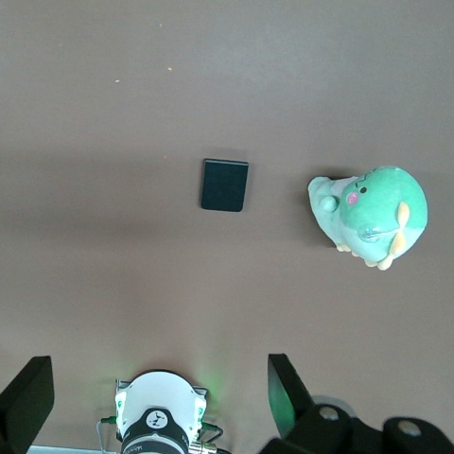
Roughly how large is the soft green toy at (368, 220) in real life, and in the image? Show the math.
Actual size ~ 15.4 cm
Opposite edges: (322, 228), (426, 211)
Size in pixels = sqrt((426 - 322)**2 + (228 - 211)**2) = 105 px
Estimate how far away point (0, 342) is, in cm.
73.6
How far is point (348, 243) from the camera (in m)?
0.501
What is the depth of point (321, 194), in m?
0.555
